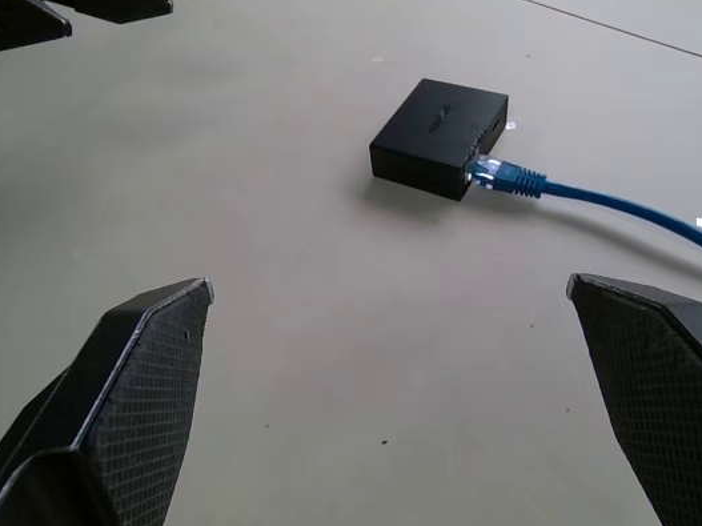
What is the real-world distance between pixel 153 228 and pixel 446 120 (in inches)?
5.71

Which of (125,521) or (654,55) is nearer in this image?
(125,521)

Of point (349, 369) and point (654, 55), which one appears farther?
point (654, 55)

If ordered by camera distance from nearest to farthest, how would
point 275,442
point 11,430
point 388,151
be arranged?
1. point 11,430
2. point 275,442
3. point 388,151

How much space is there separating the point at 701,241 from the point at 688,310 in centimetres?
14.0

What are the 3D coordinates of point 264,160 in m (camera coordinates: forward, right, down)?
(0.268, -0.044, -0.052)

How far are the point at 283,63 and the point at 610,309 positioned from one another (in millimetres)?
280

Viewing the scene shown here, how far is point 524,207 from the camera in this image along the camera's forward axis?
21.9 centimetres

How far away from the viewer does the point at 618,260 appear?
7.63 inches

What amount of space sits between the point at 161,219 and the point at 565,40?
0.23m

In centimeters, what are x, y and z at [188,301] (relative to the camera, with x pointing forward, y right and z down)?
(8.8, -2.7, 0.7)

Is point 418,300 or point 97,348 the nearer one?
point 97,348

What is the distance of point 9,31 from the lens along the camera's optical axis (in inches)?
7.51

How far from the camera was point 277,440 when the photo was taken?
0.16 meters

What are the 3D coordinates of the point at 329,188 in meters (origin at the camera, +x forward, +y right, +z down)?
(0.248, -0.010, -0.035)

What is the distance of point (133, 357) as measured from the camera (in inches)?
2.67

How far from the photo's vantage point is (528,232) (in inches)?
8.25

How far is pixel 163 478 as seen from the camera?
0.239 ft

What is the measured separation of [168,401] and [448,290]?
0.14 m

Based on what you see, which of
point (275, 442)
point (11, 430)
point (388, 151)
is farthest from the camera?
point (388, 151)

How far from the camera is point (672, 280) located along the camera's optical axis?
0.18 metres

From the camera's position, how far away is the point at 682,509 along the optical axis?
6.8 cm

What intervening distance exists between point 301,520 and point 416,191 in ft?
0.48
